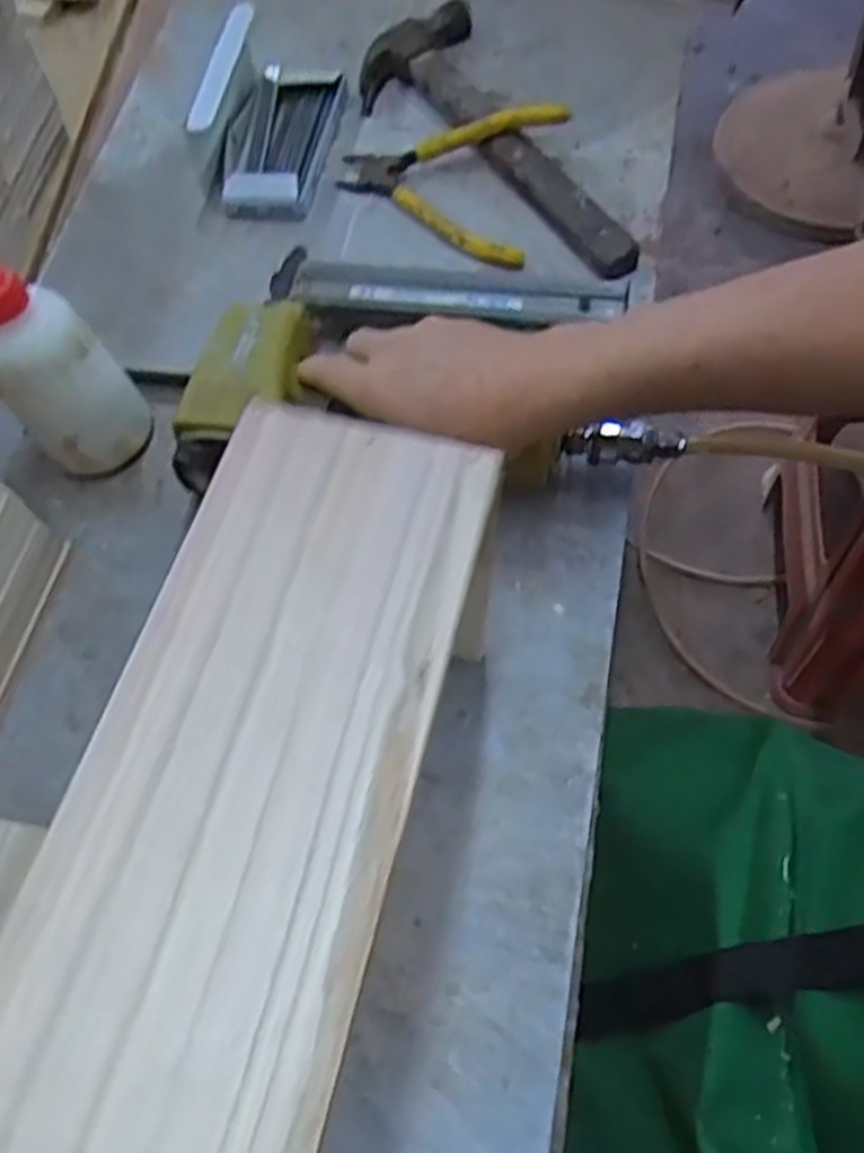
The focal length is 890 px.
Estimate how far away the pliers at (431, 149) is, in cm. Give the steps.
Edge pixels: (338, 187), (569, 110)
Physical size across the view ≈ 15.4 cm
Size in pixels = √((569 - 338)² + (187 - 110)²) = 243 px
Depth = focal length · physical size / size in pixels = 890 · 15.4 / 243 = 56.4 cm
